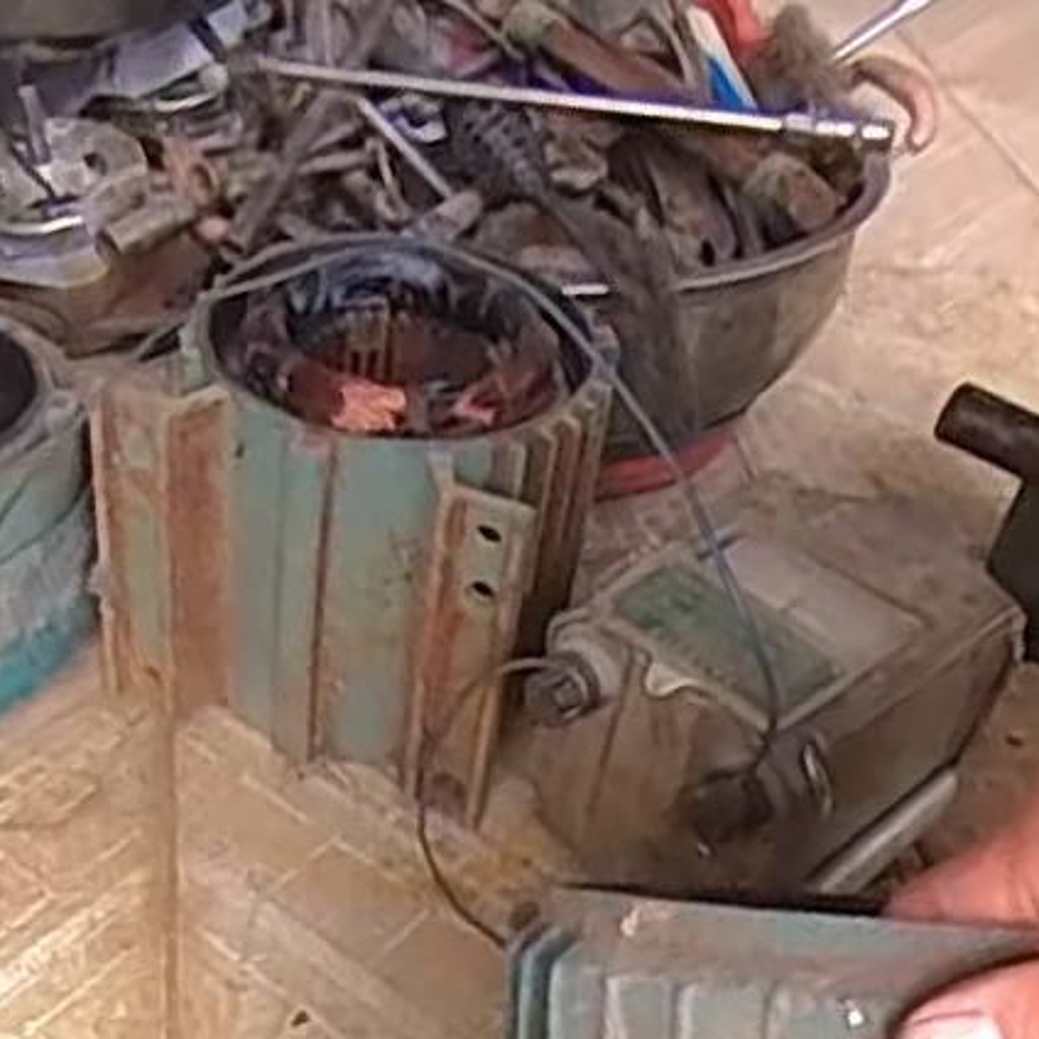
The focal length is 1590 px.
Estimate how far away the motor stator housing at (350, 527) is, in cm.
64.3
